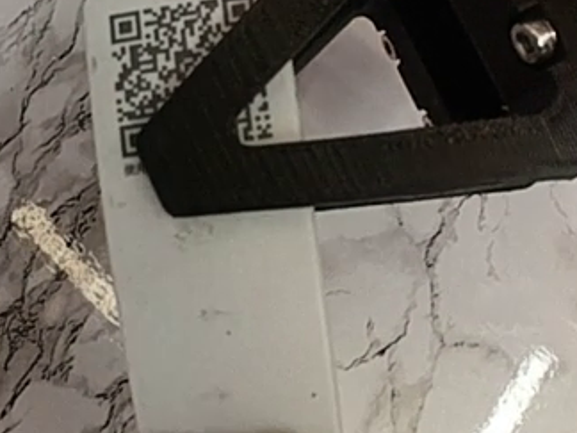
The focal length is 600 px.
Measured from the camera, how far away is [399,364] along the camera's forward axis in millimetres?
207

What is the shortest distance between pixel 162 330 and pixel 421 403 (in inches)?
5.32

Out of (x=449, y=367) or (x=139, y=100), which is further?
(x=449, y=367)

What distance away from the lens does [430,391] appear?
0.206m

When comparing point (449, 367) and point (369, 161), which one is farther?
point (449, 367)

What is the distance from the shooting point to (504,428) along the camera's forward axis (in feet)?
0.672

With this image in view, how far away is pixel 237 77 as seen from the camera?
90 mm

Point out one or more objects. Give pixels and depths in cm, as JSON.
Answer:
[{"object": "white remote control", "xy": [216, 305], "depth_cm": 9.7}]

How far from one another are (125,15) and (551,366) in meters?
0.198

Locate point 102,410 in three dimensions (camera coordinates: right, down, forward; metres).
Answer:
(-0.061, 0.066, 0.188)

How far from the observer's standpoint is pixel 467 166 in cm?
8.6

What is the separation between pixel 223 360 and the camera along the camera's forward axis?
97 mm

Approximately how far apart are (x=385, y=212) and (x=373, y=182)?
0.136m

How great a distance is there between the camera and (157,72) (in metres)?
0.096

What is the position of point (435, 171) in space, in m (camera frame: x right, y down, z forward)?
(0.022, -0.006, 0.087)

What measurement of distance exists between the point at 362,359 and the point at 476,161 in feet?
0.438

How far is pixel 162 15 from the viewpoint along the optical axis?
96mm
